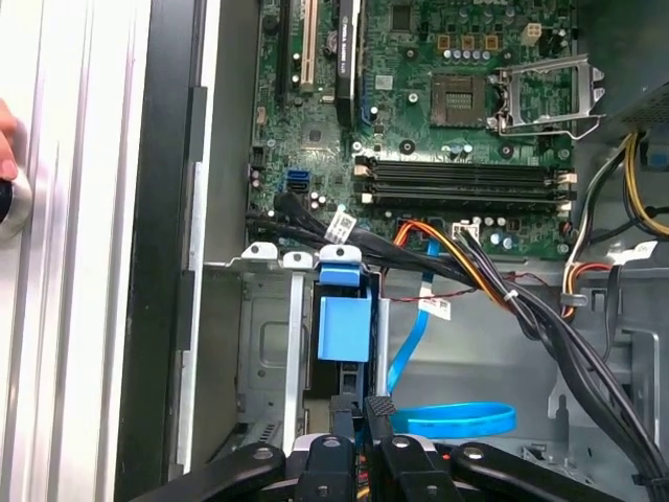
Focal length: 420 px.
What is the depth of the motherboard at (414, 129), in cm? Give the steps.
Physical size ≈ 23.5 cm
Edge pixels: (253, 129), (568, 129)
Size in the image = 568 − 253 = 315 px
Distance from the camera = focal length × physical size ÷ size in the image = 420 × 23.5 ÷ 315 = 31.3 cm
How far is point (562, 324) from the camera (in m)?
0.241
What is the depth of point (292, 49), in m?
0.323
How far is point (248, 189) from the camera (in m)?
0.316
